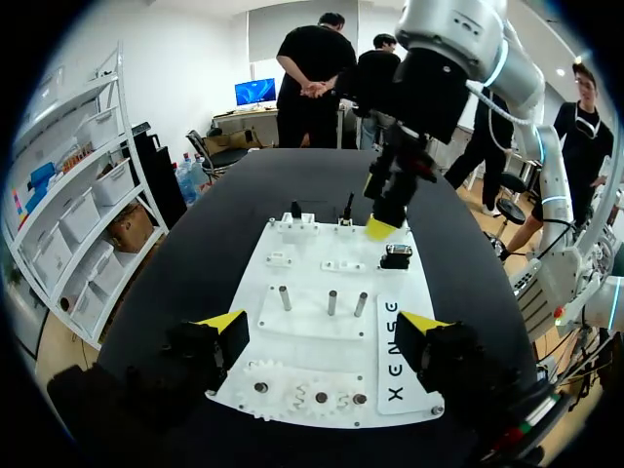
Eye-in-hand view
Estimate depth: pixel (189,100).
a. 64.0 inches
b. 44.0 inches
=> a
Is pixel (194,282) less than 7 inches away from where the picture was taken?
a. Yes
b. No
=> b
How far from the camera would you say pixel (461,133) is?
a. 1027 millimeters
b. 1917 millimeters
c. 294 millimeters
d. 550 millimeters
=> b
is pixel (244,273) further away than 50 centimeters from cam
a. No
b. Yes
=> a
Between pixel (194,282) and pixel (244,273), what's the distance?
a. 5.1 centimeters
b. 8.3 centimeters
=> b
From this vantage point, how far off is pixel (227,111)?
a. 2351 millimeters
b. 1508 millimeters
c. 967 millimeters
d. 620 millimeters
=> a
